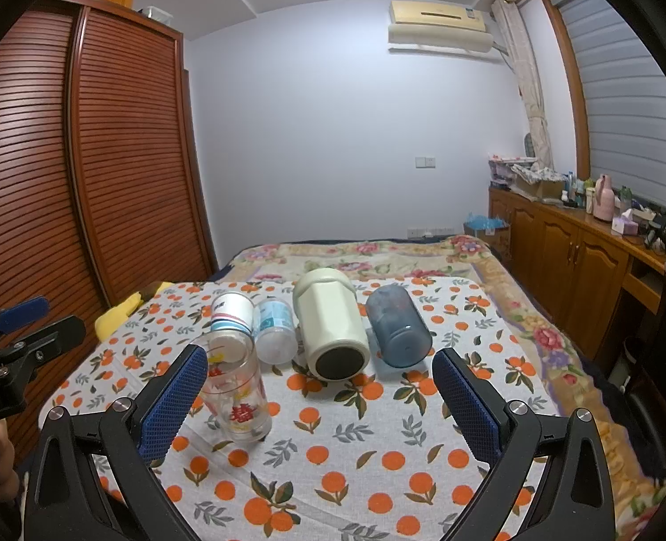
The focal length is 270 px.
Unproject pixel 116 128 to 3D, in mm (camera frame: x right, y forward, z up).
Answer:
(-825, 693, 551)

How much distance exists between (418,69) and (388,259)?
1.71 m

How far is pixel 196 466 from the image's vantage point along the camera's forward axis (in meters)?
0.19

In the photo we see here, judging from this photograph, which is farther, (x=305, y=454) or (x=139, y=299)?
(x=139, y=299)

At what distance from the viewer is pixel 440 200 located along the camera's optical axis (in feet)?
7.10

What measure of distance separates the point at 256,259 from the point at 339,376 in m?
1.19

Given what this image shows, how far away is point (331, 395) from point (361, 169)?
2092 mm

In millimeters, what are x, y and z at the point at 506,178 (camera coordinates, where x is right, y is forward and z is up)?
(1377, 1750, 714)

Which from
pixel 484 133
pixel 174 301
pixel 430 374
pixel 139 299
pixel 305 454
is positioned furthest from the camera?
pixel 484 133

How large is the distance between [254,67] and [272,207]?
4.282 feet

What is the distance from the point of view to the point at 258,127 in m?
2.02

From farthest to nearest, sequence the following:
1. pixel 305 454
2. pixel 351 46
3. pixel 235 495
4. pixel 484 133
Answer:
1. pixel 484 133
2. pixel 351 46
3. pixel 305 454
4. pixel 235 495

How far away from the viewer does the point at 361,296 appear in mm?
478

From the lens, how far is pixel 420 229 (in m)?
2.28

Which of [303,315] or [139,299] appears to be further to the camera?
[139,299]

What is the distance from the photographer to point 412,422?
0.771 feet

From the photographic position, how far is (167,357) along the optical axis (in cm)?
34.1

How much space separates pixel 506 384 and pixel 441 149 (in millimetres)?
2191

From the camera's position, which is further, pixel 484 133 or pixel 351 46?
pixel 484 133

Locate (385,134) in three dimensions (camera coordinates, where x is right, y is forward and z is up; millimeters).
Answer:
(438, 1988, 1095)

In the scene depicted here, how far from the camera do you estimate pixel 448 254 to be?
4.259ft

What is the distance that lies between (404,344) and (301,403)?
13.1cm

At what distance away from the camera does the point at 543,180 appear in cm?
128.3
